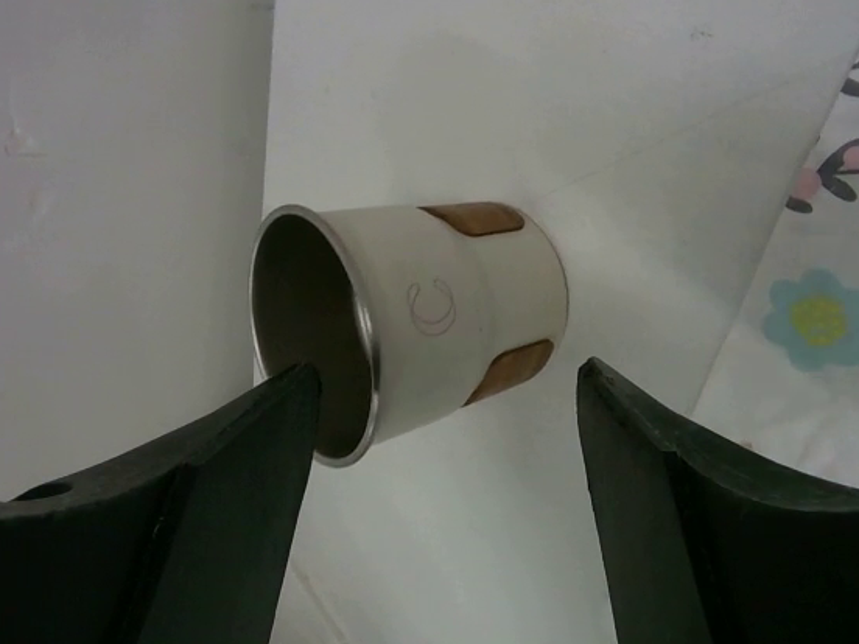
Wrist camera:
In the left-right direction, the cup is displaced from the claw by 7 mm to the left.
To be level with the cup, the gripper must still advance 19 mm.
